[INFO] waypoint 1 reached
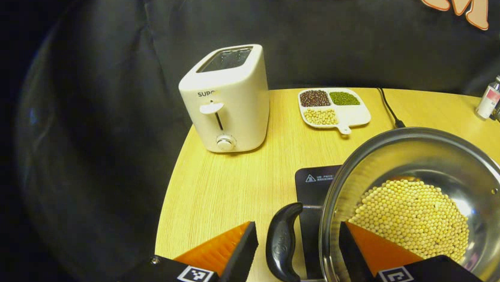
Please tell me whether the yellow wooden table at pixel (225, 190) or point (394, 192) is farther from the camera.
The yellow wooden table at pixel (225, 190).
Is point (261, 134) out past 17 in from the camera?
No.
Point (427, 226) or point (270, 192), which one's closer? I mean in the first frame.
point (427, 226)
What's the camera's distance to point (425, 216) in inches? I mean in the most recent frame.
It's about 5.2 in away.
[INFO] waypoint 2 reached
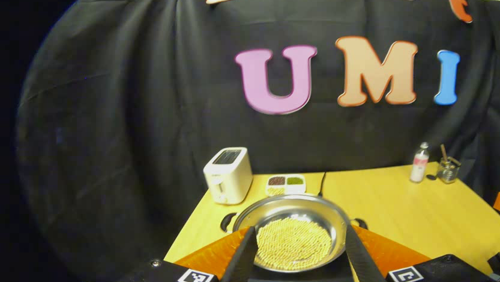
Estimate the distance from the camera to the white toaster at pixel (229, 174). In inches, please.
Close to 23.8 in.
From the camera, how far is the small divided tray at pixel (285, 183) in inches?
Somewhere near 28.7 in.
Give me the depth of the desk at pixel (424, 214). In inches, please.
The camera is 15.1 in from the desk at pixel (424, 214).
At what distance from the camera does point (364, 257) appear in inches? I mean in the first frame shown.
2.9 in from the camera.
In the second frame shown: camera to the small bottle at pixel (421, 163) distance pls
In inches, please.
Estimated at 19.9 in.
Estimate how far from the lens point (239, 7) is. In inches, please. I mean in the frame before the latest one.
I'd say 12.7 in.
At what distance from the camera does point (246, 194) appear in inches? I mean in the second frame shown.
Looks like 28.0 in.
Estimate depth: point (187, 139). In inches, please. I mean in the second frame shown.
Looks like 32.3 in.
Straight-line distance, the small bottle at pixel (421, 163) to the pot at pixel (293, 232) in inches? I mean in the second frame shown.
About 22.5 in.
